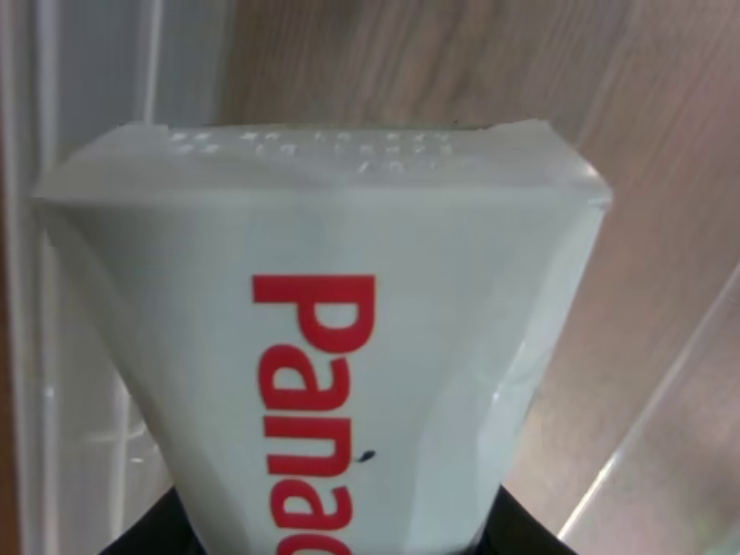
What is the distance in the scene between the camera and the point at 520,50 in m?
0.15

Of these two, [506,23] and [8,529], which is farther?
[8,529]

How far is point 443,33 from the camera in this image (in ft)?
0.47

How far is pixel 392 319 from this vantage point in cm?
4.8

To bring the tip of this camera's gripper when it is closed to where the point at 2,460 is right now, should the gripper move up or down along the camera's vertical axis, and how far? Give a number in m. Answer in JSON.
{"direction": "down", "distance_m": 0.040}

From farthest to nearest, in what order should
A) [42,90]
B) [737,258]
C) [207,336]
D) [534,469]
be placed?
[534,469], [737,258], [42,90], [207,336]

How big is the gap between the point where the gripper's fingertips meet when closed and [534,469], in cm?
17.0

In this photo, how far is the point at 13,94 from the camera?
13.5 cm

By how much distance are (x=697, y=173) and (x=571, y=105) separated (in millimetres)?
55

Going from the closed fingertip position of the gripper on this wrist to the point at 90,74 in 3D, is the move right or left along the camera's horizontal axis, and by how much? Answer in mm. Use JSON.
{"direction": "left", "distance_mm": 73}

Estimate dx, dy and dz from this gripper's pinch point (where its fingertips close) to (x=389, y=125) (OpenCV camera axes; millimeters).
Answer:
(12, -80, 59)

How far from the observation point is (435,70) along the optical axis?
148 mm

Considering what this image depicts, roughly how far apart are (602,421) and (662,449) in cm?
4.1

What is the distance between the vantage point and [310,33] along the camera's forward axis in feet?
0.46

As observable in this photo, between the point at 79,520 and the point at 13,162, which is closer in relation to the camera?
the point at 13,162

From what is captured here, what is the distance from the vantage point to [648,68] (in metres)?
0.16

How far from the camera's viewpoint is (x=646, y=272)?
0.630 ft

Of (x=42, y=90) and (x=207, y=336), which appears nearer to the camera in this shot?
(x=207, y=336)

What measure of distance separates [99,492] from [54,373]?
0.208 feet

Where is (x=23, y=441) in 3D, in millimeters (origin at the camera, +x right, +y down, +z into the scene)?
(-137, 65, 190)

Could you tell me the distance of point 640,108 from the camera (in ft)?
0.53

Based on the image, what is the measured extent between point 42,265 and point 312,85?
10.6 cm

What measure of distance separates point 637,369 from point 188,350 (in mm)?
212

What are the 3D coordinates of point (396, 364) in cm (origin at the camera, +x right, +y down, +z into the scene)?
(0.3, 0.9, 5.0)

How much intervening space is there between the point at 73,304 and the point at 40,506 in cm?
10.5

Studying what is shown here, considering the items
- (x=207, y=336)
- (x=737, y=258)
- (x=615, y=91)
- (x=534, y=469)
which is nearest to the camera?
(x=207, y=336)

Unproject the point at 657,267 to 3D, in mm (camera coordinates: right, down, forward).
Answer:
(107, -4, 192)
